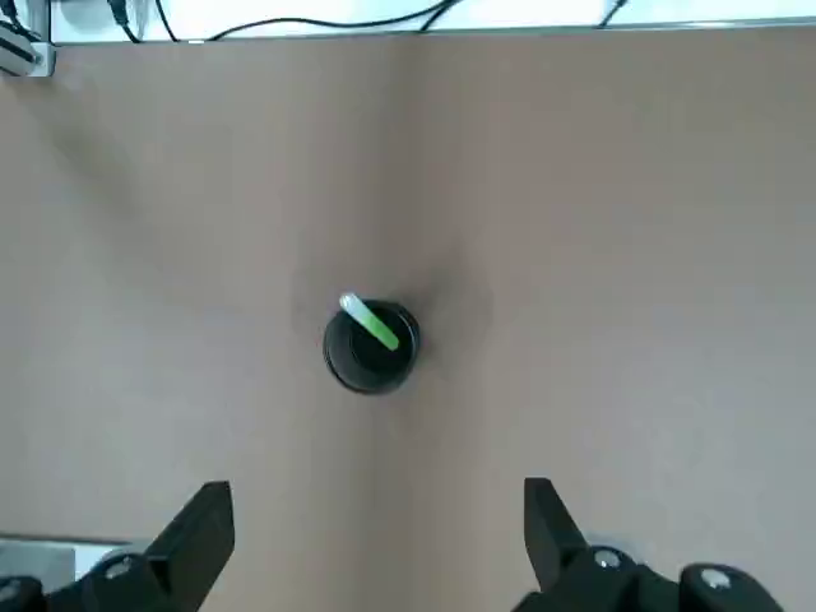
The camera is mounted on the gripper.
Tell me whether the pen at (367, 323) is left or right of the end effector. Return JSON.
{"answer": "left"}
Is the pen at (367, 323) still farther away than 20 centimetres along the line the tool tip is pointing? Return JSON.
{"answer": true}
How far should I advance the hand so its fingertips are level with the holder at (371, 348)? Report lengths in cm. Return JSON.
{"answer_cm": 38}
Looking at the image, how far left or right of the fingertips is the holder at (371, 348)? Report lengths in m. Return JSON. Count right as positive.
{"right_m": -0.03}
